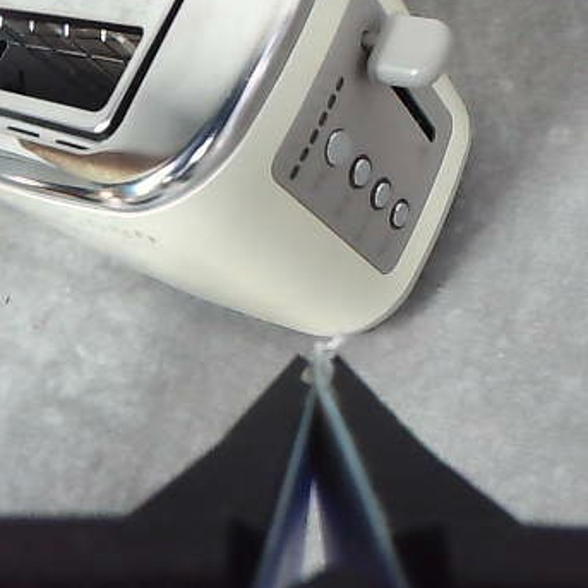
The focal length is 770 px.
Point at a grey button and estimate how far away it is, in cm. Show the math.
Pixel: (408, 48)
Edge pixels: (372, 45), (446, 58)
Size in the image = sqrt((446 - 372)^2 + (58 - 45)^2) = 75 px
True size: about 2.9 cm
Depth = focal length * true size / size in the image = 770 * 2.9 / 75 = 29.8 cm
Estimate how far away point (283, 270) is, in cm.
31.4
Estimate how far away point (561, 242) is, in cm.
37.2
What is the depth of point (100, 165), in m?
0.265
